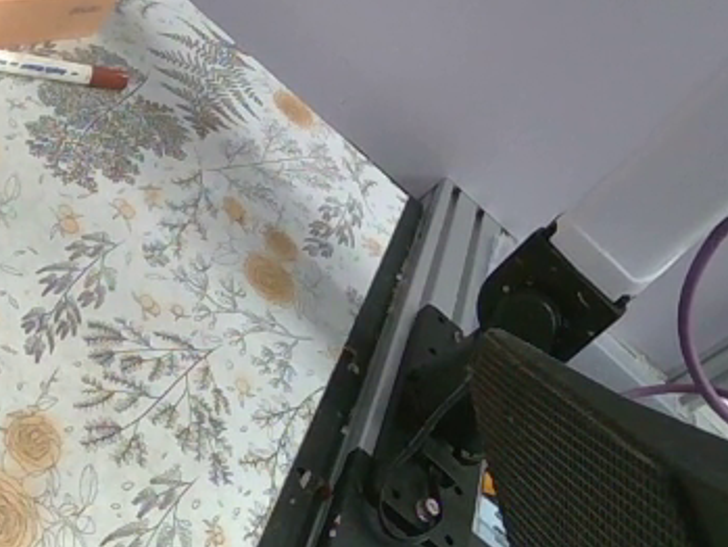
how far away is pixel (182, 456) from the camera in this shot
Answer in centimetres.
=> 43.4cm
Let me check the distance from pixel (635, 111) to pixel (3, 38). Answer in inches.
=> 20.7in
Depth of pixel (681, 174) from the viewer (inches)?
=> 18.5in
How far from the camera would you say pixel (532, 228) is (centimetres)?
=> 86.9cm
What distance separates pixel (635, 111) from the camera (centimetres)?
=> 79.9cm
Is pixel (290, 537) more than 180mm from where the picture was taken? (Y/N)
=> Y
